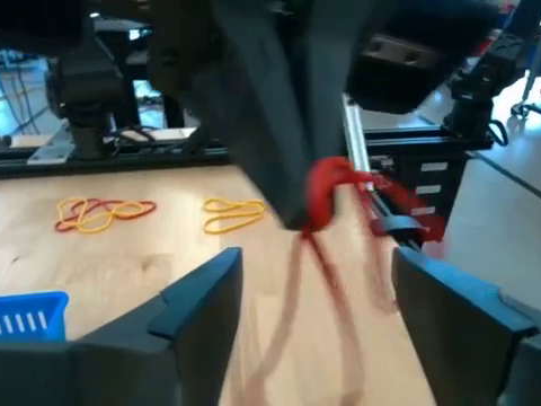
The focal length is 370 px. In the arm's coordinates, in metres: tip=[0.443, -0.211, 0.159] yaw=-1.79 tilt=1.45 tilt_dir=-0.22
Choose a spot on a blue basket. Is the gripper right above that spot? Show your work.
Blue basket: pixel (23, 317)
Where the gripper would land: (318, 270)
Error right in the image ≈ -0.180 m
Error up in the image ≈ 0.089 m, after correcting for the viewing angle (in raw pixels, the point is below the landing spot)
Image right, in the arm's axes = (cos(yaw), sin(yaw)) = (cos(-1.79), sin(-1.79)) = (-0.217, -0.976)
Image up, in the arm's axes = (-sin(yaw), cos(yaw)) = (0.976, -0.217)
Move = error right * image right + error up * image up = -0.180 * (-0.217, -0.976) + 0.089 * (0.976, -0.217) = (0.126, 0.156) m
Target = tip + move = (0.443, -0.211) + (0.126, 0.156) = (0.569, -0.055) m
Length of the move = sqrt(0.126^2 + 0.156^2) = 0.201 m
Lined up (within 0.02 m)? 0.201 >= 0.02, so no
